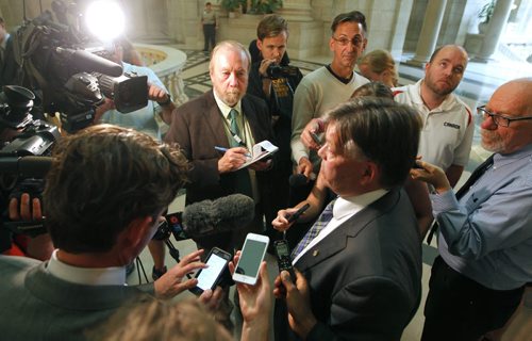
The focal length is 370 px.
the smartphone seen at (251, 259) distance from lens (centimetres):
86.4
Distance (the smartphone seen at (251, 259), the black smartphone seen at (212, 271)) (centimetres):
11.0
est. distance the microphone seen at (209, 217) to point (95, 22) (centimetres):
69.7
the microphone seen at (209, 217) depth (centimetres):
95.8
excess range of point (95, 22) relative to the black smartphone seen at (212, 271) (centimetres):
22.3
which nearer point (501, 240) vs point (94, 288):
point (94, 288)
